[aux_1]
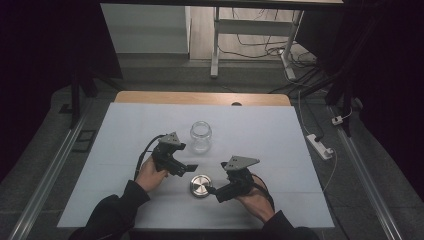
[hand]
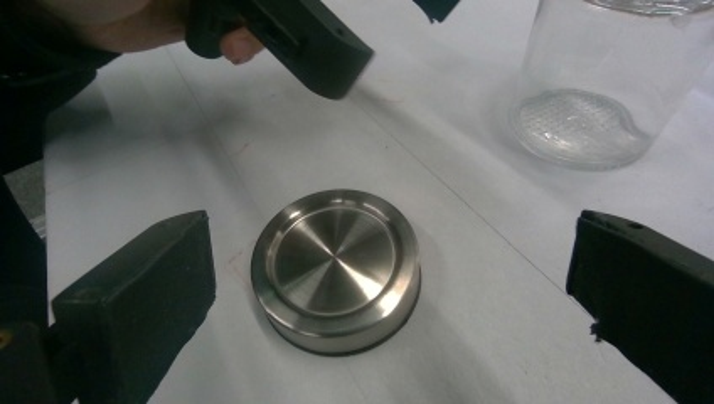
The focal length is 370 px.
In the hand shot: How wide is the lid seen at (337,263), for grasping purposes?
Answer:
6.9 cm.
